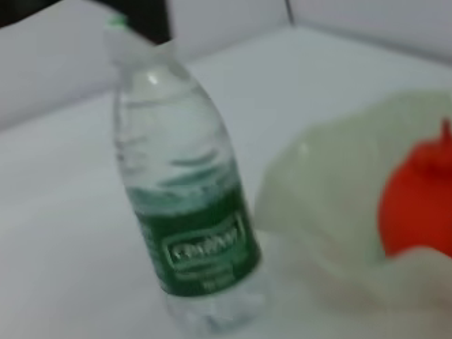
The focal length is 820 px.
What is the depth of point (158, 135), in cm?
40.9
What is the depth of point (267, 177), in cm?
48.7
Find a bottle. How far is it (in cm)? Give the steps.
Pixel: (185, 199)
Edges: (126, 190), (234, 154)
Apparent size = sqrt((234 - 126)^2 + (190 - 154)^2) = 114 px
Actual size: about 5.9 cm
Depth = focal length * actual size / apparent size = 820 * 5.9 / 114 = 42.4 cm
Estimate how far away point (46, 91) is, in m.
0.880
